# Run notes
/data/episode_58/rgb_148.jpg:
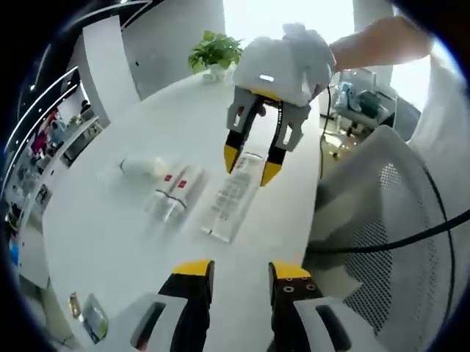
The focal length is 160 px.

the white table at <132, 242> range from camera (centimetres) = 21.3
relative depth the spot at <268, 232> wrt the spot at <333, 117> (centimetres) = -143.6
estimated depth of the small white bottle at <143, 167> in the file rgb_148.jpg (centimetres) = 28.0
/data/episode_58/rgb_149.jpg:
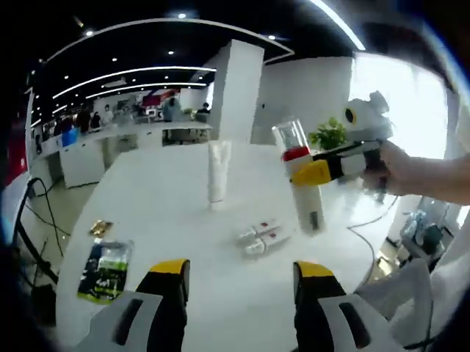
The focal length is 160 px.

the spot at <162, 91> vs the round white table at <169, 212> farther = spot at <162, 91>
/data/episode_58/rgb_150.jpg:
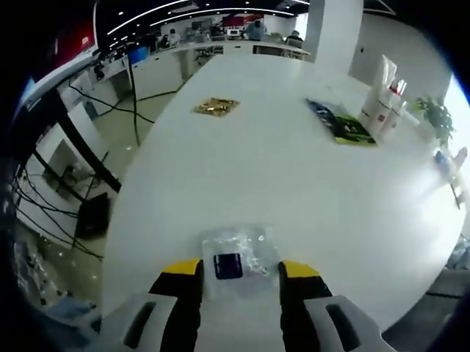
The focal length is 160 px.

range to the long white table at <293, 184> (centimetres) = 16.5
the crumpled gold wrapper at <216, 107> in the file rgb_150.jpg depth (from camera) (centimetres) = 24.9
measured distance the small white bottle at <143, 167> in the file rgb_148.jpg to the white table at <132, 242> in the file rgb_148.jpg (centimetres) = 15.6
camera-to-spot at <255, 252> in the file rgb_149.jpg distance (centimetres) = 29.1
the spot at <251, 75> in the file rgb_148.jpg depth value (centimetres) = 9.0
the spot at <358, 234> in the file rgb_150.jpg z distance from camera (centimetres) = 13.2
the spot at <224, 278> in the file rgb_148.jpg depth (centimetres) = 18.0
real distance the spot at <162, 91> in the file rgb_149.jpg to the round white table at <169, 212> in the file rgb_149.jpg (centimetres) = 510.0
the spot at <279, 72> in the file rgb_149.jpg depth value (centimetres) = 253.3
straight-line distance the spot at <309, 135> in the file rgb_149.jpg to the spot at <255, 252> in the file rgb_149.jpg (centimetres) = 102.7
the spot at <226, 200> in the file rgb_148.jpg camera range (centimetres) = 25.3
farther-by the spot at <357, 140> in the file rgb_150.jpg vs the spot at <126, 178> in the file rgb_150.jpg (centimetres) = 4.6
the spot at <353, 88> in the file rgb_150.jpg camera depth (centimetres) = 45.3
